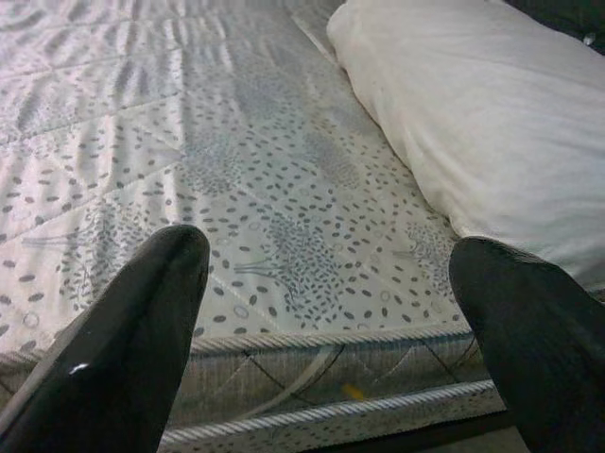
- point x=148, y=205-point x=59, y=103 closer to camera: point x=148, y=205
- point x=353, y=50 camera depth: 61.3 centimeters
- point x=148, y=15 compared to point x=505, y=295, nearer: point x=505, y=295
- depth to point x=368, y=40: 58.5 centimeters
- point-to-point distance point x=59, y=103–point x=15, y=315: 24.4 centimeters
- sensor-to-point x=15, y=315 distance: 22.6 centimeters
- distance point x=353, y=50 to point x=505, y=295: 61.2 centimeters
